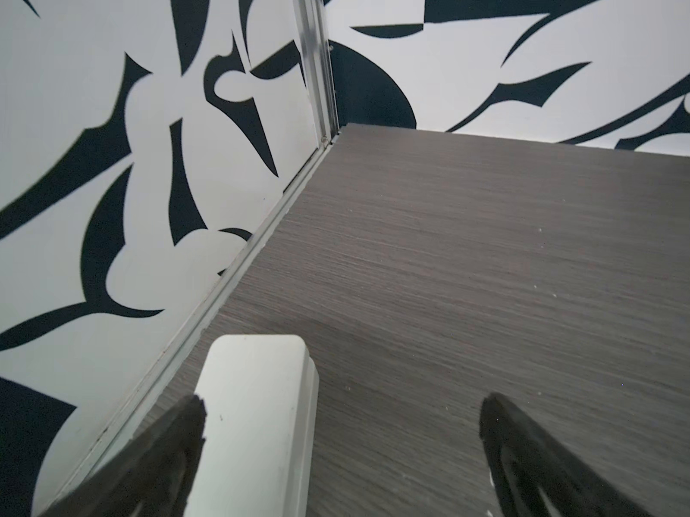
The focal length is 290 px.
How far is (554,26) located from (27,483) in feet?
2.14

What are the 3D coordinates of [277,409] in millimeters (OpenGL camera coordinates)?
(-39, -81, -169)

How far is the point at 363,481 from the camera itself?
0.624 feet

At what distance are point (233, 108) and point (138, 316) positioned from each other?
0.23 meters

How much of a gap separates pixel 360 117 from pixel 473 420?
44.5cm

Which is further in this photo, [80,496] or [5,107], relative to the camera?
[5,107]

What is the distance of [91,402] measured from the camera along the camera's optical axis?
26.0cm

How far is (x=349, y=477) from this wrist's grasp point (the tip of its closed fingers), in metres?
0.13

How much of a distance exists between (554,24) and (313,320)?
41.4cm

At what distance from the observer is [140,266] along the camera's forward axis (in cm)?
27.3

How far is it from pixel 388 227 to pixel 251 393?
0.689ft

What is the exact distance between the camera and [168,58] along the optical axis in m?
0.25

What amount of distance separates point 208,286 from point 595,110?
0.54 m

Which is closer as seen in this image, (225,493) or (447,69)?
(225,493)

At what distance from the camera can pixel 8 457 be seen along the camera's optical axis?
21.5 cm

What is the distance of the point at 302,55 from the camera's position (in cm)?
42.7

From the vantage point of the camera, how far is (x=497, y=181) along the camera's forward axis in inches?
13.61

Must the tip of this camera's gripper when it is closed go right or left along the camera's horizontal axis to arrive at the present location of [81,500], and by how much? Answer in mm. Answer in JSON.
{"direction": "left", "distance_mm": 53}

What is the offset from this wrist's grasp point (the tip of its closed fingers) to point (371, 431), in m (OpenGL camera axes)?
(0.020, -0.065, -0.110)

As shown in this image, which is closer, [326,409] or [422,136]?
[326,409]

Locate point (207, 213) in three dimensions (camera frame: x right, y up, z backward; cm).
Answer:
(-16.0, 5.0, -33.3)

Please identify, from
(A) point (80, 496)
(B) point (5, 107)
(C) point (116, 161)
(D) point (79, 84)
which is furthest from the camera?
(C) point (116, 161)

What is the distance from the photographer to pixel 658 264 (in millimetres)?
258

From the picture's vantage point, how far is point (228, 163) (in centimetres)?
34.6

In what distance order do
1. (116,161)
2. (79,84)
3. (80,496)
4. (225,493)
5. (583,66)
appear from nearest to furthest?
1. (80,496)
2. (225,493)
3. (79,84)
4. (116,161)
5. (583,66)

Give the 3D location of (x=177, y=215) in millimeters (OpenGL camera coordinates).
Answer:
(-175, 43, -298)

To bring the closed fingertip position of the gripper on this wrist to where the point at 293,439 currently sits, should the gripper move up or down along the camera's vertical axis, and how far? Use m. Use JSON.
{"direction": "down", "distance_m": 0.045}
